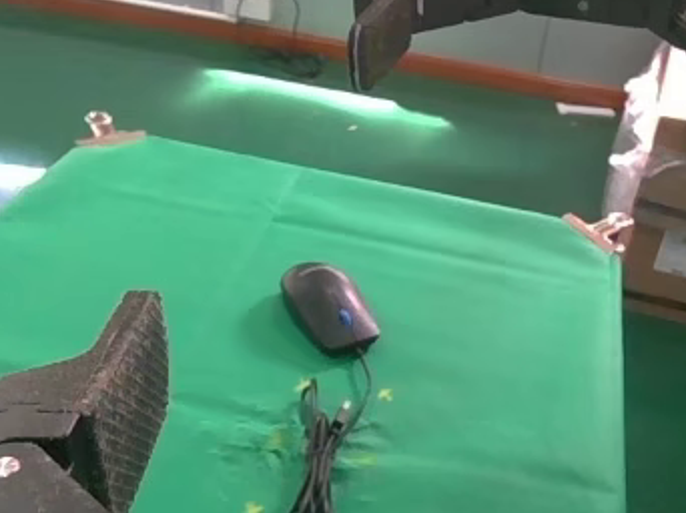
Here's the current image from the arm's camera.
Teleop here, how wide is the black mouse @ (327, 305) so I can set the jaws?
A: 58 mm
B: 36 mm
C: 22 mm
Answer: A: 58 mm
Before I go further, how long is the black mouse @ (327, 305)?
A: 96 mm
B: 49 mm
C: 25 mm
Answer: A: 96 mm
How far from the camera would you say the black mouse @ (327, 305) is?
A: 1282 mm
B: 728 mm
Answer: B: 728 mm
